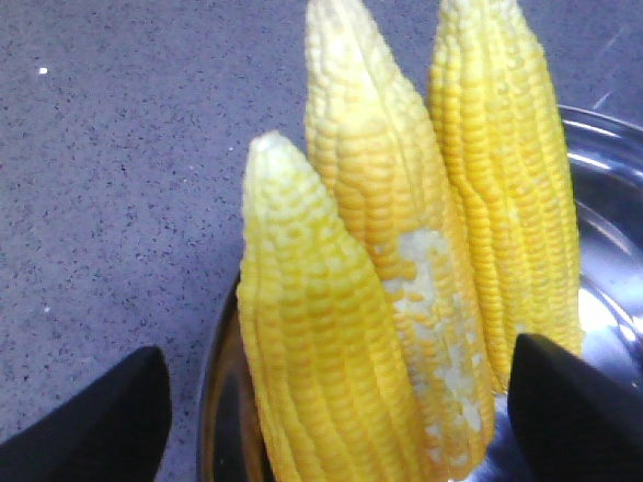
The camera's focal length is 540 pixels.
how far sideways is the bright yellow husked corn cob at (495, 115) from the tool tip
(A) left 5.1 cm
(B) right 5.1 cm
B
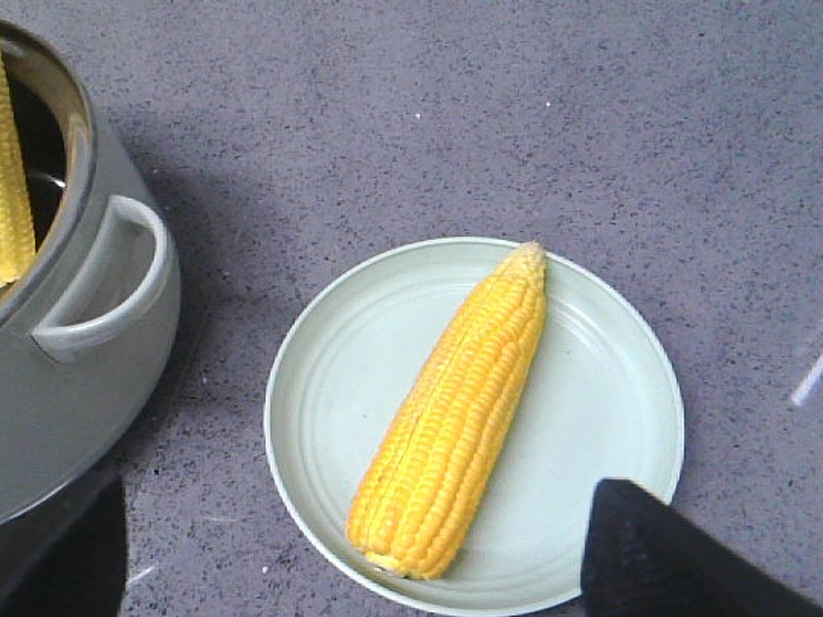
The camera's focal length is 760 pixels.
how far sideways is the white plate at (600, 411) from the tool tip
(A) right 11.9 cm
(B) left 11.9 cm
A
